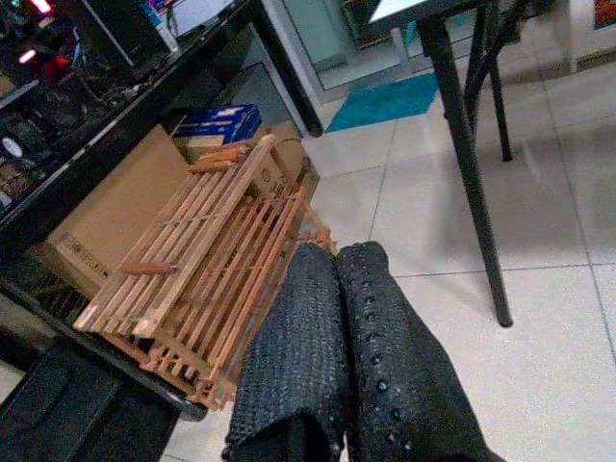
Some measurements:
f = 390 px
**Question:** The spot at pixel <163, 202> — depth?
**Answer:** 110.7 cm

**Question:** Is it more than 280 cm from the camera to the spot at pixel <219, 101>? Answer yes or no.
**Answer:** no

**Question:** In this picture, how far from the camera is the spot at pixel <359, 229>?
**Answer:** 127.5 cm

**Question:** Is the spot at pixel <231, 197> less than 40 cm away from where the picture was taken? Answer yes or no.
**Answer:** no

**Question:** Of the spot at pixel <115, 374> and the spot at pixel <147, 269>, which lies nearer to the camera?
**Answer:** the spot at pixel <147, 269>

